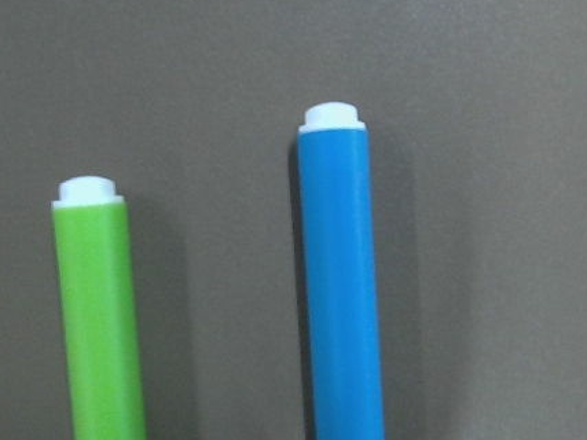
[request] For this image, determine the depth of the spot at (543, 208).
[reply] 157 mm.
[request] For this image, determine the depth of the spot at (424, 47).
[reply] 154 mm.
[request] For this image, determine the depth of the spot at (128, 327).
[reply] 145 mm.
[request] For this image, determine the depth of the spot at (496, 179).
[reply] 156 mm.
